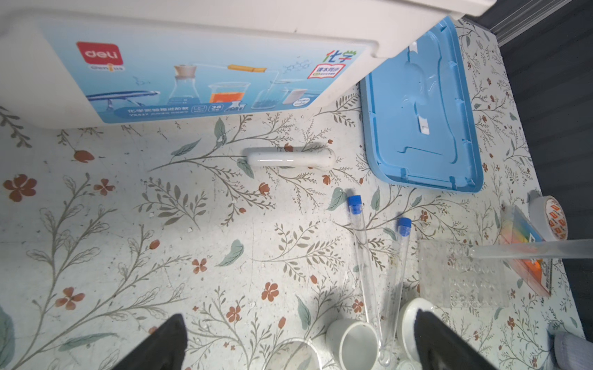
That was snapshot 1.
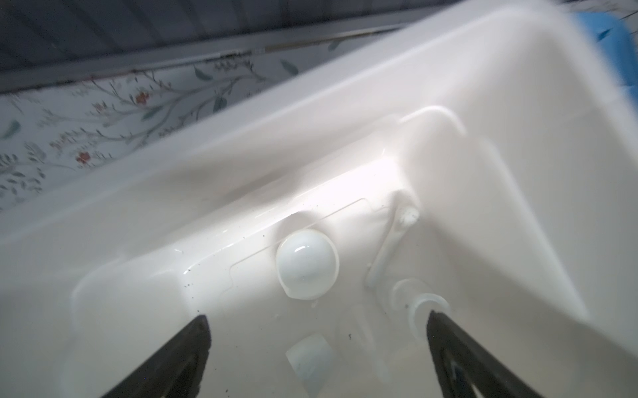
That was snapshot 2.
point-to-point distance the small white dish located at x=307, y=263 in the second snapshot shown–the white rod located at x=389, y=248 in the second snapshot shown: 4 inches
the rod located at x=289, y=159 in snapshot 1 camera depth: 10 inches
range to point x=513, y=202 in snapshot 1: 18 inches
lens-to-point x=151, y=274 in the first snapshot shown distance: 7 inches
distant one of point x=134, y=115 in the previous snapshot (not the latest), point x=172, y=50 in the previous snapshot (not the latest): point x=134, y=115 in the previous snapshot (not the latest)
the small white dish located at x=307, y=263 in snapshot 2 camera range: 10 inches
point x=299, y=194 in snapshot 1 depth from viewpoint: 10 inches
